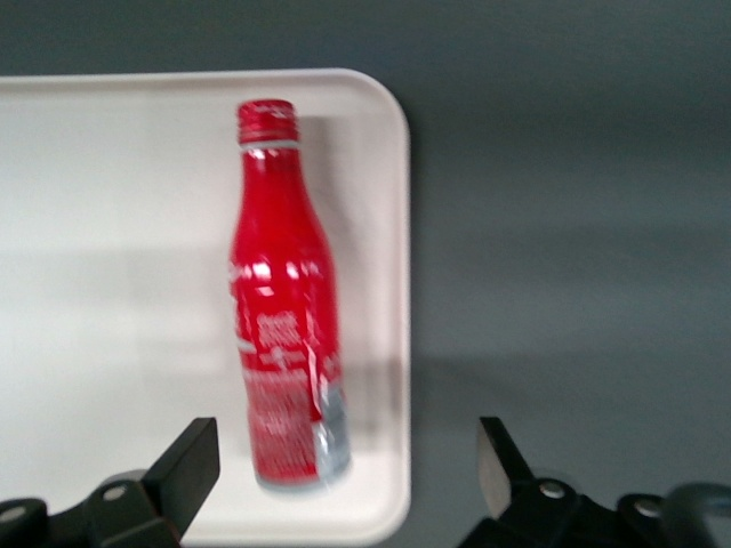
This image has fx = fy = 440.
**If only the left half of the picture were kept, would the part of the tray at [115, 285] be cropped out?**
no

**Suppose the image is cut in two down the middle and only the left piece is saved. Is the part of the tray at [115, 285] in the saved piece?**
yes

